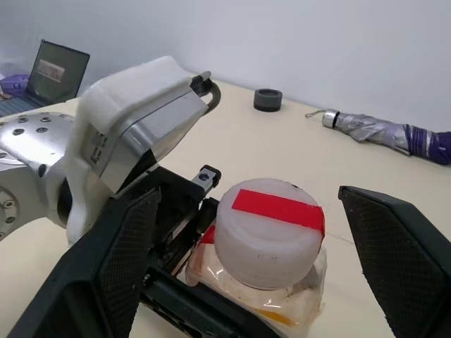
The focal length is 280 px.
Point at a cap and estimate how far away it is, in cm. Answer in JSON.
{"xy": [270, 234], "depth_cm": 9.8}
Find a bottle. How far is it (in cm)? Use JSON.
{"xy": [261, 256], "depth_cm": 9.5}
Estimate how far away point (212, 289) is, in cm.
12.1
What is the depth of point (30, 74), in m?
0.994
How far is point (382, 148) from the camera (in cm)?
52.8
